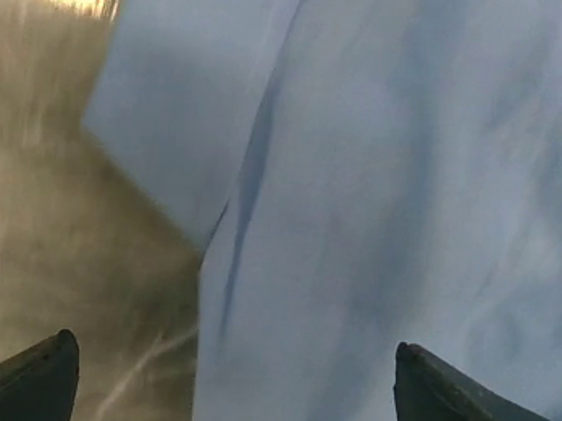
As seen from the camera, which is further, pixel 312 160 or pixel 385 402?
pixel 385 402

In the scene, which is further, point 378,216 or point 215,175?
point 378,216

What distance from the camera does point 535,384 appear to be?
0.824 feet

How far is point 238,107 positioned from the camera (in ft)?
0.634

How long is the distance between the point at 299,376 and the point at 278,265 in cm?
4.3

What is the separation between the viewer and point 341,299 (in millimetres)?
219

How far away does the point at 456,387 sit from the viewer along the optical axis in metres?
0.110

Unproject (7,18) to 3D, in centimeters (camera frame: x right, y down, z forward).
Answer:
(-7.2, -5.1, 17.0)

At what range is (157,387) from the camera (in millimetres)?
205

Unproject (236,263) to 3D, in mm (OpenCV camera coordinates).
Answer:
(-14, 17, 204)

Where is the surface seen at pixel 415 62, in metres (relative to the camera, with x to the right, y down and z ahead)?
(0.043, -0.047, 0.208)

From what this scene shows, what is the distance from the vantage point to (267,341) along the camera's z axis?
0.702 feet

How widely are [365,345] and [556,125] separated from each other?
0.337ft

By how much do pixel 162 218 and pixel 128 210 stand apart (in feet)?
0.035

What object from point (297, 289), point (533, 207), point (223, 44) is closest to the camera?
point (223, 44)

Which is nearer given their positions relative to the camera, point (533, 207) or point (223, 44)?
point (223, 44)

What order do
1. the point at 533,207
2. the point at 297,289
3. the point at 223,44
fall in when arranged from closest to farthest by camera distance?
the point at 223,44
the point at 297,289
the point at 533,207

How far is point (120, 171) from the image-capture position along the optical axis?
0.187 m

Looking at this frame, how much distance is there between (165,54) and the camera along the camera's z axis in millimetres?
184

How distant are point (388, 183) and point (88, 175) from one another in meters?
0.097

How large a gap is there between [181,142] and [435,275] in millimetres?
102

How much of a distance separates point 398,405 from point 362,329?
0.081 metres

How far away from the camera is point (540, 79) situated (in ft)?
0.731
